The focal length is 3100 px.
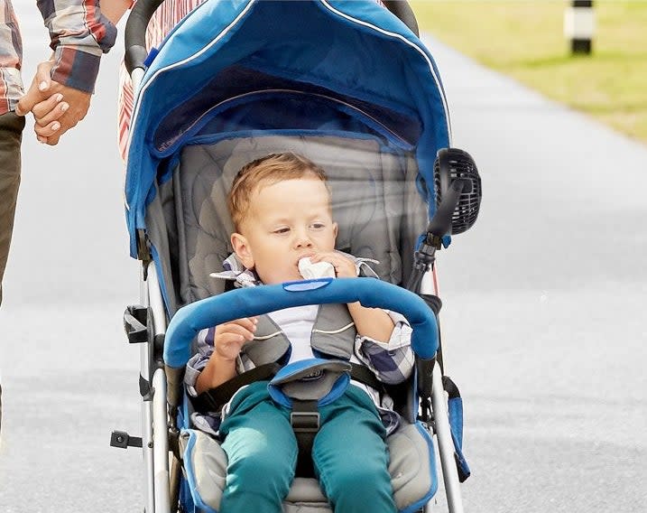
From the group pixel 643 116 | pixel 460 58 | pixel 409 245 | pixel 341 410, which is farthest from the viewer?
pixel 460 58

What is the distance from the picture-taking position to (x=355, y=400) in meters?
7.93

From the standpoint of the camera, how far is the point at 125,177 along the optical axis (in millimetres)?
8678

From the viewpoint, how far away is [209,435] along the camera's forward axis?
7.94 metres

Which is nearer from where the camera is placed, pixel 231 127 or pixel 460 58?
pixel 231 127

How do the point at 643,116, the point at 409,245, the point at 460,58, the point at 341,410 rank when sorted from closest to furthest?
the point at 341,410, the point at 409,245, the point at 643,116, the point at 460,58

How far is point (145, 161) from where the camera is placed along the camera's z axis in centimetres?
893

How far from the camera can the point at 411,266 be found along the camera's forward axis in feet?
30.2

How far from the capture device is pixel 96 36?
8951mm

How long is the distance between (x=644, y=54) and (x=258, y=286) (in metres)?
28.4

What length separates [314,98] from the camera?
9.73 m

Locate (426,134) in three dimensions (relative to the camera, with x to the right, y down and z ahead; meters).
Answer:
(0.30, -0.36, 9.07)

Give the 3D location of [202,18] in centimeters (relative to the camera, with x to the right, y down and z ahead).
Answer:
(-34, -66, 860)

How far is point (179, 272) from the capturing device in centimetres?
924

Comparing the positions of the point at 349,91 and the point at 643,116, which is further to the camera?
the point at 643,116

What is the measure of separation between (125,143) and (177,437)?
101 inches

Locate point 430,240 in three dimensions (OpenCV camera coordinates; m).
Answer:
(0.29, -0.04, 8.41)

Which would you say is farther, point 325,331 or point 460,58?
point 460,58

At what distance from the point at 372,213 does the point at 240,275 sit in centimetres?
74

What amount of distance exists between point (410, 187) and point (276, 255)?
892mm

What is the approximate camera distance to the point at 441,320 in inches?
573

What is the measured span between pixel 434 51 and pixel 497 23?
10.0 metres

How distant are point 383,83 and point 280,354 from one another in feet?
4.47
